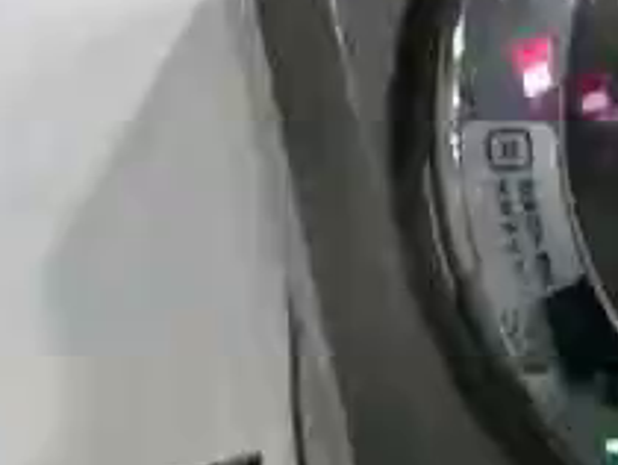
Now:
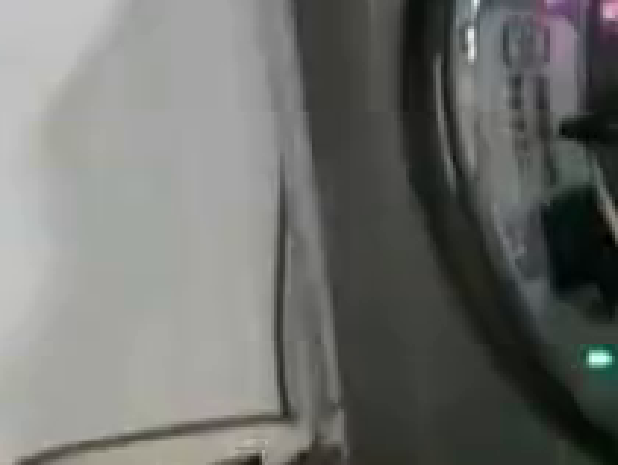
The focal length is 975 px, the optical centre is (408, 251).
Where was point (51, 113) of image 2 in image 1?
[60, 248]
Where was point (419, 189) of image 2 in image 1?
[420, 295]
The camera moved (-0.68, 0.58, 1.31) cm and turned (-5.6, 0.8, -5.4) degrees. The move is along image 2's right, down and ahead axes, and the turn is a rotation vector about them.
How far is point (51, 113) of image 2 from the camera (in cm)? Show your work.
Match in image 1: (60, 248)
Lens distortion: small
Corrected for the turn = (60, 248) rotated by (5.6, -0.8, 5.4) degrees = (49, 118)
Disparity in y = 118 − 113 = 5 px, too small to triangulate
Estimated depth ≈ 117.6 cm
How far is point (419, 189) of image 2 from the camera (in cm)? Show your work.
Match in image 1: (420, 295)
Lens distortion: small
Corrected for the turn = (420, 295) rotated by (5.6, -0.8, 5.4) degrees = (407, 200)
Disparity in x = 407 − 419 = -12 px
Pixels from centre = 407 − 408 = -1 px
Depth = (focal length × move right − pixels from centre × move ahead) / disparity = (975 × (-0.68) − (-1) × 1.31) / (-12) = (-663 − (-1.31)) / (-12) = -661.69 / (-12) = 55.1 cm
